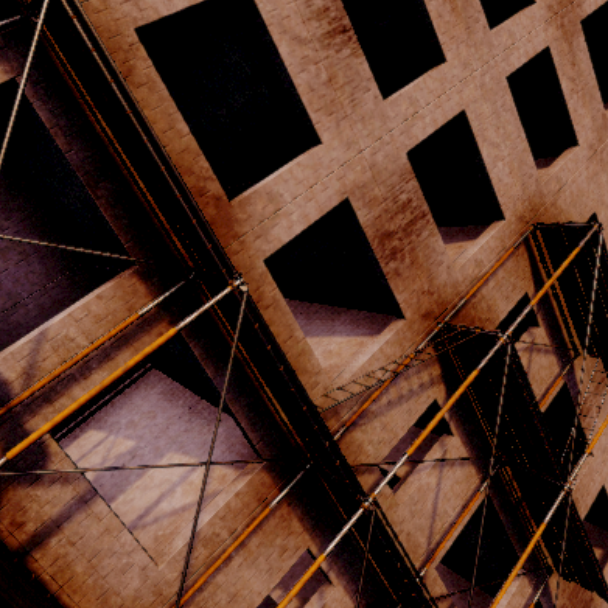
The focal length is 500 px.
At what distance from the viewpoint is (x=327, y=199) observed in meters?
8.99

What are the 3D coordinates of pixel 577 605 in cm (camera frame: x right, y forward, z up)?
(769, 1535, -841)

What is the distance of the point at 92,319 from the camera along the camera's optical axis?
687 centimetres

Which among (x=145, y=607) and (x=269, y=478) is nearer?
(x=145, y=607)

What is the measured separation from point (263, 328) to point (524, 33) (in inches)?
421

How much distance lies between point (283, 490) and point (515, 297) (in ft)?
24.6

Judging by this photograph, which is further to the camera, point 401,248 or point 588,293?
point 588,293

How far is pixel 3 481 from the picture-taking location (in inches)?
255

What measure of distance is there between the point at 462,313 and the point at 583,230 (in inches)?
134

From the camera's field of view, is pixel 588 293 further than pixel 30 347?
Yes

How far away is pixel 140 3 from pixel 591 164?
12926mm

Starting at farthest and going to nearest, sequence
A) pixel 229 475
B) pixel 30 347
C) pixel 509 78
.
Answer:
pixel 509 78
pixel 229 475
pixel 30 347

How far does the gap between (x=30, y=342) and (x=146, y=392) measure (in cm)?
808

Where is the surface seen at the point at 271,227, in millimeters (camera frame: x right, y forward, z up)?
(-570, 8368, 1331)

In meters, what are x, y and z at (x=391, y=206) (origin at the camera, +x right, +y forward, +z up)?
(1.73, 9.91, 2.01)

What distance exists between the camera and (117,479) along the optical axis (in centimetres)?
1120

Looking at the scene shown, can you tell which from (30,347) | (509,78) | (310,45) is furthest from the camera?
(509,78)

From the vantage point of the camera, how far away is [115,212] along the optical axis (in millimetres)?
6882

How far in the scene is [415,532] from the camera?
1113 cm

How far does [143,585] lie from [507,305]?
9.62 meters

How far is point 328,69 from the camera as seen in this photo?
8730mm

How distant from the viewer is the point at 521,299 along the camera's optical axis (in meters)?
13.1

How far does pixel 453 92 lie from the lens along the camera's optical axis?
420 inches
